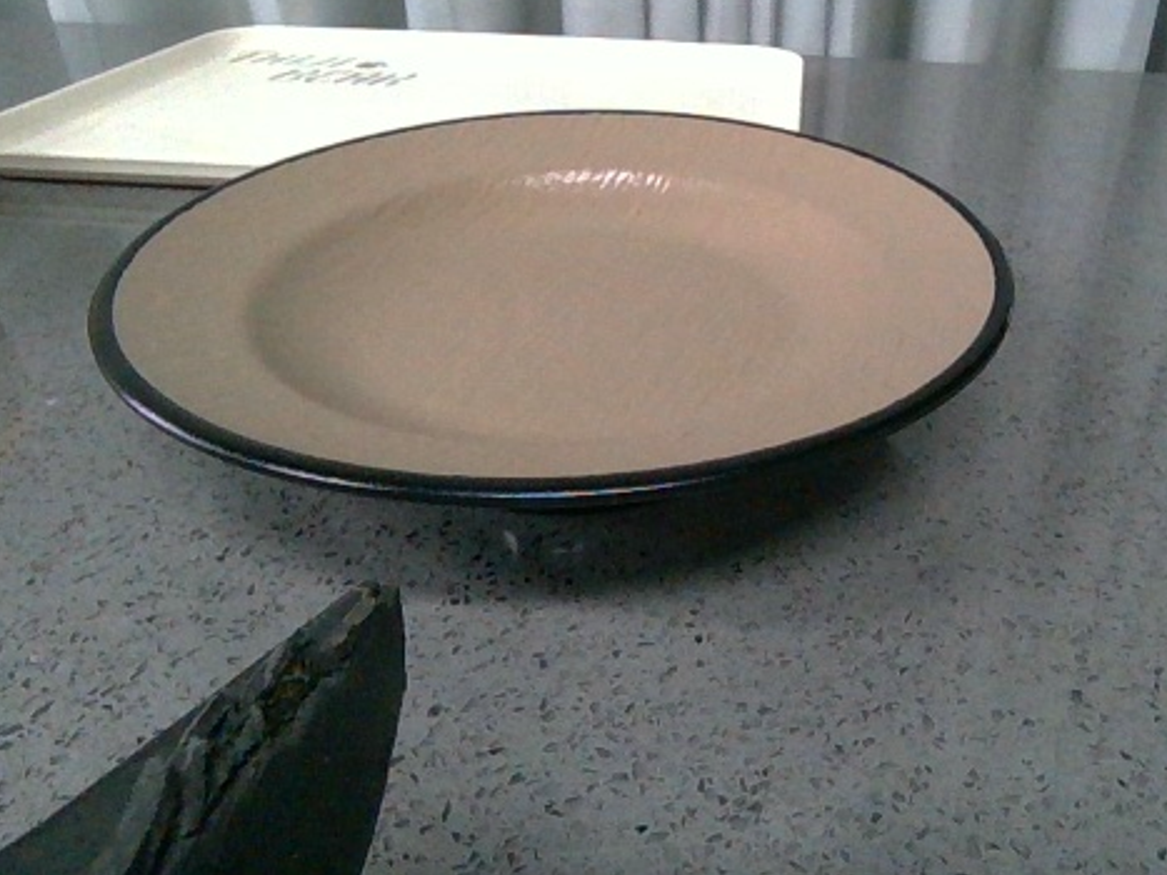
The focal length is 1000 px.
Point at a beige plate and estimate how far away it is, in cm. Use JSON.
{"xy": [558, 291], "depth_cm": 30.3}
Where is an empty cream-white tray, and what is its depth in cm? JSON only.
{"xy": [133, 116], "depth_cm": 52.2}
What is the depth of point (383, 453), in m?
0.18
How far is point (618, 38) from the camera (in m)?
0.66
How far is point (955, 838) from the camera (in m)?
0.16
